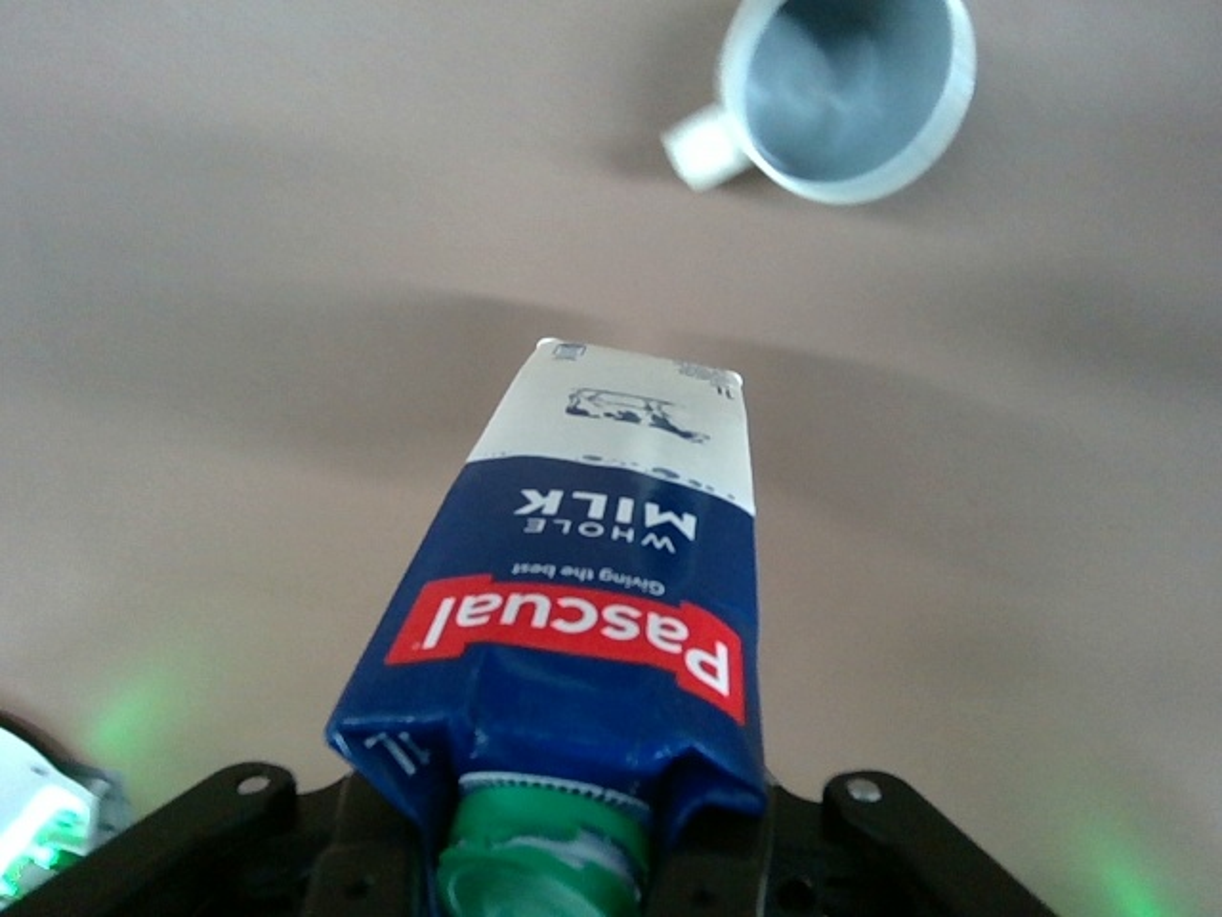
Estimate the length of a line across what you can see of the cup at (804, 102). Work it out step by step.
Physical size ≈ 9.6 cm
Endpoints: (716, 102), (969, 102)
Apparent size = 969 − 716 = 253 px
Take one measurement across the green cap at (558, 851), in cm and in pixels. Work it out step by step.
Physical size ≈ 2.9 cm
Endpoints: (445, 851), (648, 851)
Apparent size = 648 − 445 = 203 px
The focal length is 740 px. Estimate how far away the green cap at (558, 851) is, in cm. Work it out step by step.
Depth = focal length × physical size / apparent size = 740 × 2.9 / 203 = 10.6 cm
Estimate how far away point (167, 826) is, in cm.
10.1
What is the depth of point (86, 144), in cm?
37.4
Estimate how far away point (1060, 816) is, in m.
0.542
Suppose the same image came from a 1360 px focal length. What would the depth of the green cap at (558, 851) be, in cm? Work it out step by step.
Depth = focal length × physical size / apparent size = 1360 × 2.9 / 203 = 19.4 cm
